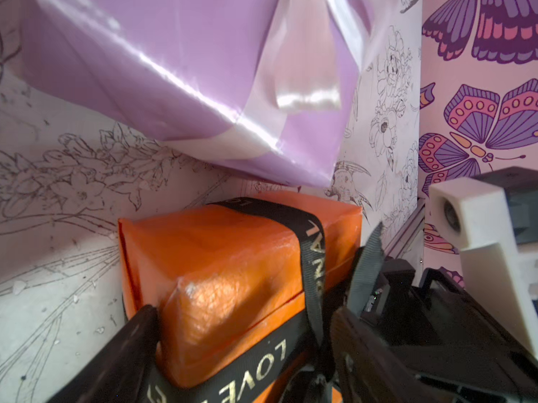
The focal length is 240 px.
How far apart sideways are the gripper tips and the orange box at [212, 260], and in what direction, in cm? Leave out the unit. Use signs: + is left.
+1.3
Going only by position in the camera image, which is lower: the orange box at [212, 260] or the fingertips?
the fingertips
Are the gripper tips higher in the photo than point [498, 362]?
yes
